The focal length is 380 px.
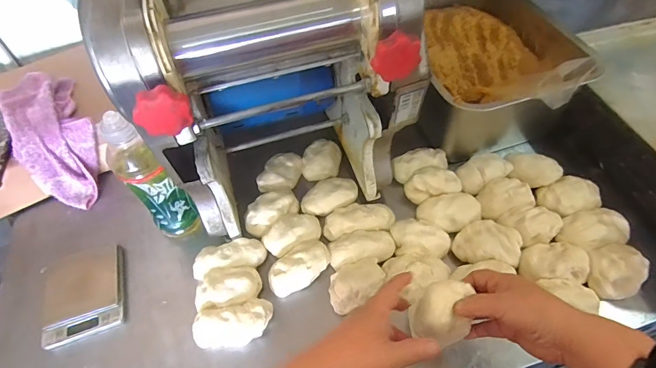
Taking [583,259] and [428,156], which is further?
[428,156]

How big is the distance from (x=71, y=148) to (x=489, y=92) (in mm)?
671

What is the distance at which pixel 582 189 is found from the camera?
22.44 inches

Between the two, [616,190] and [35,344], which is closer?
[35,344]

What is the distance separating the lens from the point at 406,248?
543 millimetres

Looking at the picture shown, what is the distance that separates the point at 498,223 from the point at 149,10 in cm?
51.1

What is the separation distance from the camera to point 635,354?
0.971ft

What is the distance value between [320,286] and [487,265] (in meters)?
0.229

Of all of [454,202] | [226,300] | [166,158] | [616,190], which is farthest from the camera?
[616,190]

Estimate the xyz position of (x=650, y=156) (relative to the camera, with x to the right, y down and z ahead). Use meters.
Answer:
(0.452, -0.038, 0.530)

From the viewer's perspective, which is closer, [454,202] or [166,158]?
[166,158]

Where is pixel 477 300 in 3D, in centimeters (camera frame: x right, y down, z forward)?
(15.0, 11.7, 38.0)

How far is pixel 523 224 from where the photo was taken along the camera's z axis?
0.532 meters

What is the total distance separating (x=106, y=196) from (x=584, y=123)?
2.689 feet

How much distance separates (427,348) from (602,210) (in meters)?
0.383

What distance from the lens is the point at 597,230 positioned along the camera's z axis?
535 millimetres

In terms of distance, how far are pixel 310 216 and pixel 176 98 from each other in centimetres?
31.7

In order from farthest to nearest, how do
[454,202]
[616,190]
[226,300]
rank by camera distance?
1. [616,190]
2. [454,202]
3. [226,300]

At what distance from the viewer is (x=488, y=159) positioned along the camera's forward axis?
1.972 feet

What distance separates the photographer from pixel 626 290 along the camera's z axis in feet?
1.631

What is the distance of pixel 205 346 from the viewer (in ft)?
1.605

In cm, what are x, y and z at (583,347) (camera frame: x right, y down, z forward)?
(21.6, 13.8, 31.9)

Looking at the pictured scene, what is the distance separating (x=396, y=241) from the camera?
55.3cm
